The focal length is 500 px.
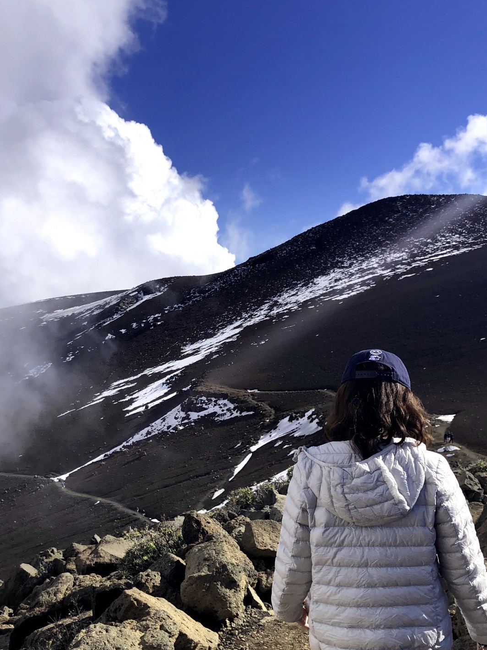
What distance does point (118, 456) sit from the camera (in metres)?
27.9

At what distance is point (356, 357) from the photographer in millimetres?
1917

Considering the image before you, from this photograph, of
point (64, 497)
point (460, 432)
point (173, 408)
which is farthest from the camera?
point (173, 408)

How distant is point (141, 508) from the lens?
19353mm

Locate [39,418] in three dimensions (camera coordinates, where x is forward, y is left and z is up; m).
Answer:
(40.86, 16.89, -7.78)

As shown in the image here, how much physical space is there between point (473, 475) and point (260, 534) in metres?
4.56

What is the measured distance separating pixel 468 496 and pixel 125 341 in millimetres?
52063

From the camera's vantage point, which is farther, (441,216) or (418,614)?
(441,216)

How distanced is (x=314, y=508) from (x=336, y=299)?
45.7 metres

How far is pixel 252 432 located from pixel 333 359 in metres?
9.91

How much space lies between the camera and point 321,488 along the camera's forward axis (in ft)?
5.50

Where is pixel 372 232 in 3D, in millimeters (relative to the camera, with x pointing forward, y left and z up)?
(66736, -16619, 11870)

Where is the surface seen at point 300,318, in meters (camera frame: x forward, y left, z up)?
(44.49, -4.96, 0.51)

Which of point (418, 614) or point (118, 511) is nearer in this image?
point (418, 614)

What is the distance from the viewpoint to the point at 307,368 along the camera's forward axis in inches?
1252

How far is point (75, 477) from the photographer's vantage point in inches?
1074

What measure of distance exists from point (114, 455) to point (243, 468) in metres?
11.4

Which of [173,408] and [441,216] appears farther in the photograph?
[441,216]

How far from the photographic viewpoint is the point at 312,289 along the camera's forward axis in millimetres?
53974

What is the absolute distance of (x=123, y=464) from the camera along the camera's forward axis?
26.1 m

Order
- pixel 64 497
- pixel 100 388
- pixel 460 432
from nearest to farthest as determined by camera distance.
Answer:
pixel 460 432
pixel 64 497
pixel 100 388

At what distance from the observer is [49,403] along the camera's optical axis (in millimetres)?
44175

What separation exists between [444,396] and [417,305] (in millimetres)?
16382
